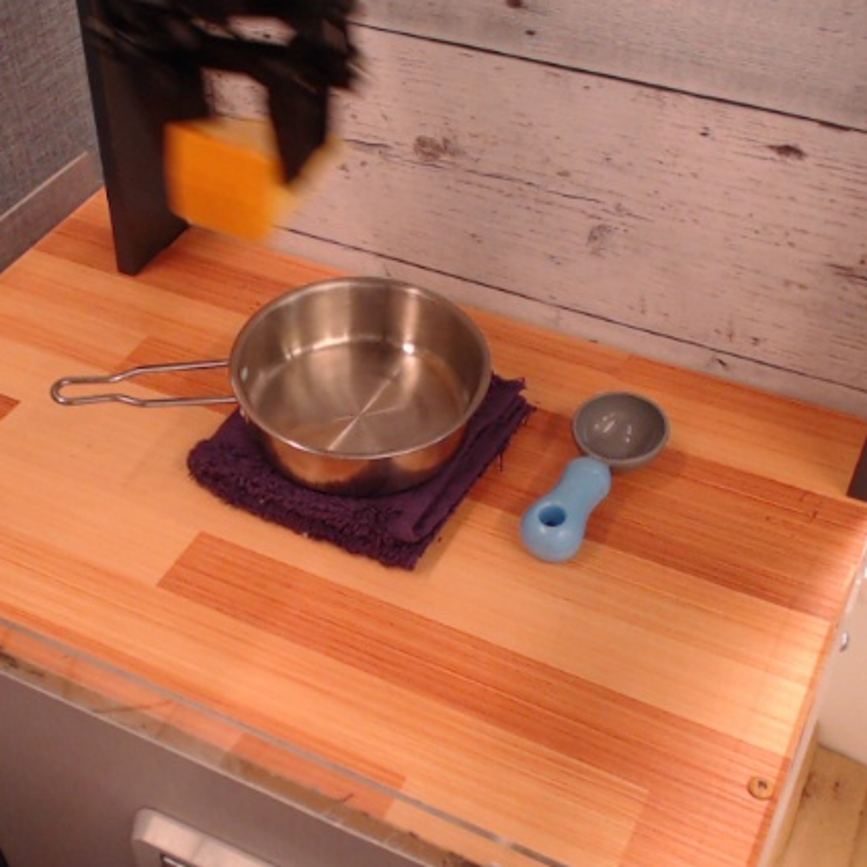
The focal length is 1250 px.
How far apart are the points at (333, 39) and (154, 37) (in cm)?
6.9
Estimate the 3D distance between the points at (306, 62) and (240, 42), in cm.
2.9
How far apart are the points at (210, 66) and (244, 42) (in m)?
0.016
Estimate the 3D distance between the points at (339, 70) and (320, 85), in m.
0.010
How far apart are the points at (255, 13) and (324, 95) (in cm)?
4.5
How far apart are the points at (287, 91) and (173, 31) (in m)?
0.054
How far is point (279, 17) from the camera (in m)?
0.390
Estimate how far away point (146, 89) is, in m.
0.431
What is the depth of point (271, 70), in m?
0.401
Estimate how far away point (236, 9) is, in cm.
39.5
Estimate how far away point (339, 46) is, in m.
0.396
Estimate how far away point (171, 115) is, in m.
0.442
